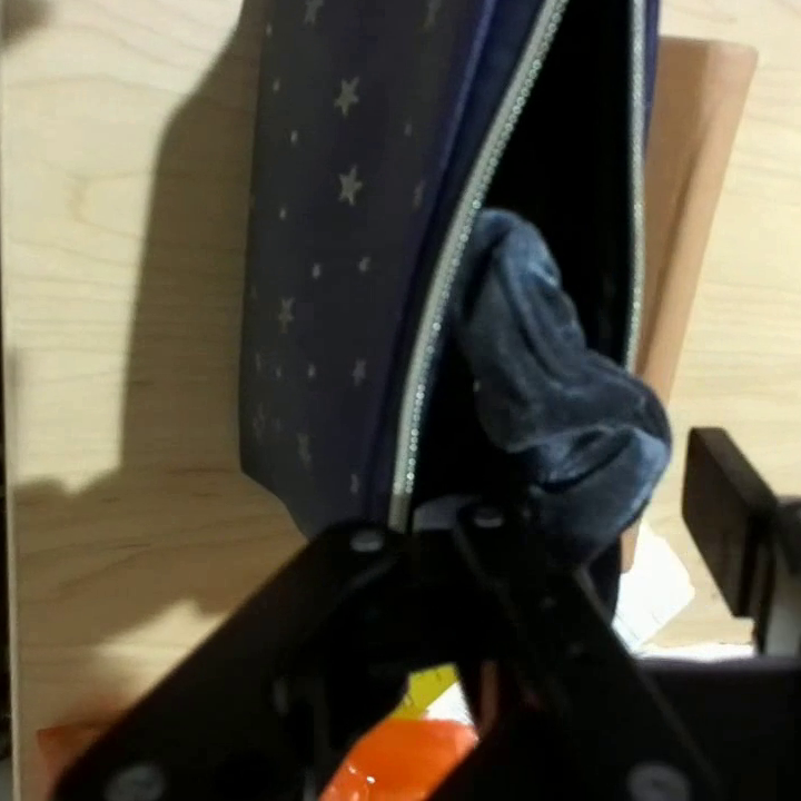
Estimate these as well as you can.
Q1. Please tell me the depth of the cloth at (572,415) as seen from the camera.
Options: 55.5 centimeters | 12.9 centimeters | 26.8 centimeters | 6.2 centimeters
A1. 12.9 centimeters

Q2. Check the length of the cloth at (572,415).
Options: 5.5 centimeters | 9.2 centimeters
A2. 5.5 centimeters

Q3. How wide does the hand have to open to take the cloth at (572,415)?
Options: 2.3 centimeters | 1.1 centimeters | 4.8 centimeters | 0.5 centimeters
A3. 2.3 centimeters

